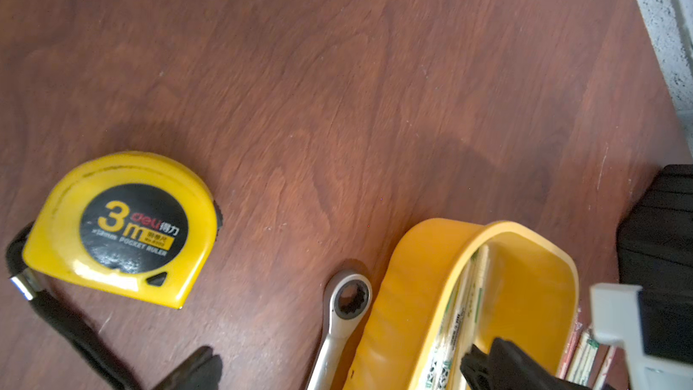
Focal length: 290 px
**Question:** If the hand keeps moving straight where it points, how far until the fingertips are level with the long silver metal wrench near (336, 325)?
A) 0.065 m
B) 0.124 m
**Answer:** A

**Question:** Which way, and how far, should the hand shift sideways to be centered on the long silver metal wrench near (336, 325)? [m]
**Answer:** Left: 0.015 m

